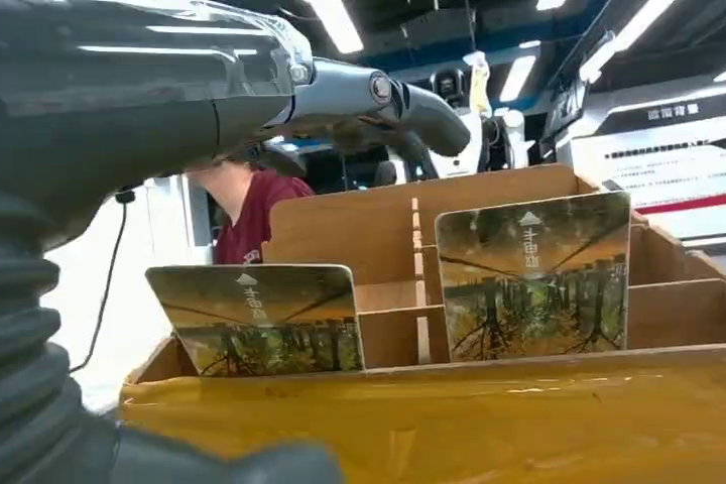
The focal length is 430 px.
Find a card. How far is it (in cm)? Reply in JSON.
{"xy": [534, 256], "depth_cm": 10.0}
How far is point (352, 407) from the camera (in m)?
0.101
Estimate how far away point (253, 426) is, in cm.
10.6
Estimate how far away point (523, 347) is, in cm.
10.9
